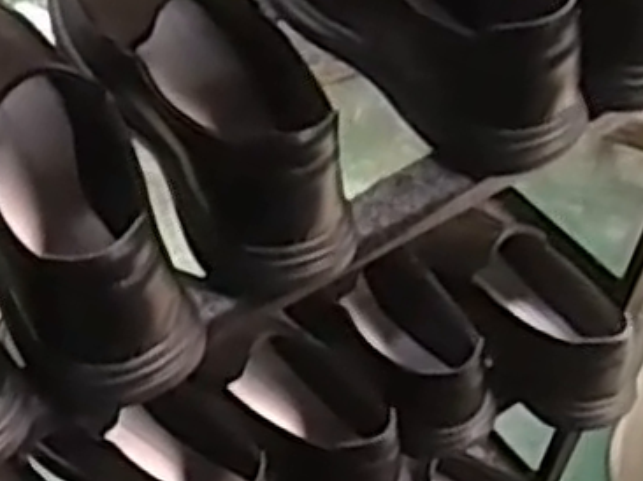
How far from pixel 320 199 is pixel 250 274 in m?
0.05

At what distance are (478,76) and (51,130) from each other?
227 millimetres

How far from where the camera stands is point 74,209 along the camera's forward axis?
0.62 meters

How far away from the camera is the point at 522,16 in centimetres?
62.6

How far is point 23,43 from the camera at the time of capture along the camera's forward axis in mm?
659

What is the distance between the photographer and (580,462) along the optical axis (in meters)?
1.33

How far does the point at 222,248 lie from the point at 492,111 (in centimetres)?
16.4

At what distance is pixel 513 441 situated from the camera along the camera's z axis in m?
1.23

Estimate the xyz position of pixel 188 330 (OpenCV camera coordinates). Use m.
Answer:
(-0.061, 0.042, 0.556)

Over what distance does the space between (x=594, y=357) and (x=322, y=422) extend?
0.20m

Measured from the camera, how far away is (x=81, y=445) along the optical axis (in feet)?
2.66

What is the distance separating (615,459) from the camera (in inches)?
51.42

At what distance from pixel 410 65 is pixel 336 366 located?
29.3 centimetres

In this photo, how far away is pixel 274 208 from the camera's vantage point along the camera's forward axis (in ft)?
1.91

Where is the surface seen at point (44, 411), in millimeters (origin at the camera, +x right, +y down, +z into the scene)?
(-129, 80, 551)

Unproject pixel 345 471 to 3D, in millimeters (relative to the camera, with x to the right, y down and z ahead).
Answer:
(16, 157, 819)

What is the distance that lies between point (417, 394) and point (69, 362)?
0.38 m

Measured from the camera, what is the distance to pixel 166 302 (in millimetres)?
544
